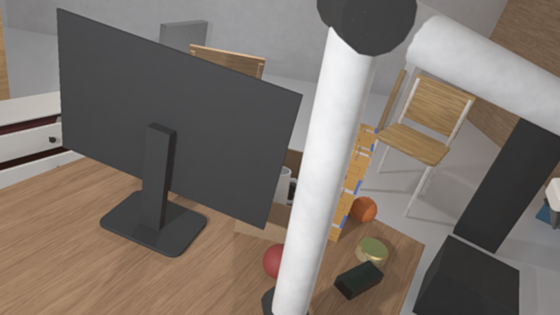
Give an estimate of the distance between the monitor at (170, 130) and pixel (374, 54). Estimated: 0.558 m.
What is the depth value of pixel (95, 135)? Approximately 0.942 m.
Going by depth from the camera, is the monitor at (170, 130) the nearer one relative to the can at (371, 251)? yes
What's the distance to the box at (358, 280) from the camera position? It's 0.965 m away.
